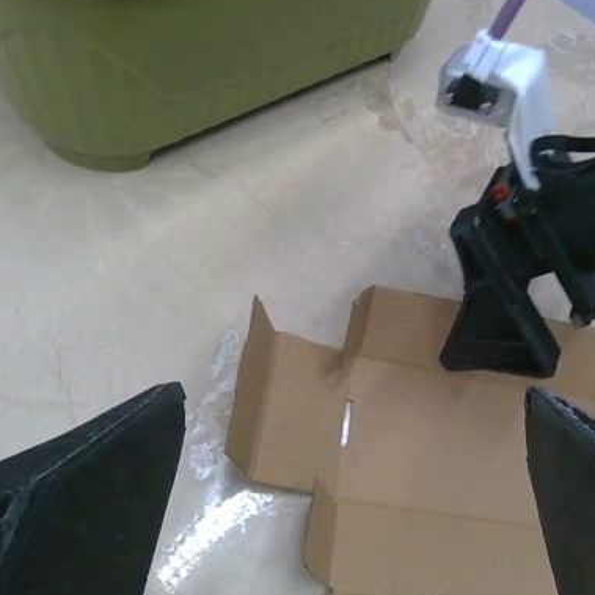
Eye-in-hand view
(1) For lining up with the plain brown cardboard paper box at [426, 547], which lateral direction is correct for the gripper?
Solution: Right
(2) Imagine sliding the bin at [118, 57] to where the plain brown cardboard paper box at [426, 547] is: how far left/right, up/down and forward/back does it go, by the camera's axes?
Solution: Right by 167 millimetres, down by 273 millimetres and forward by 24 millimetres
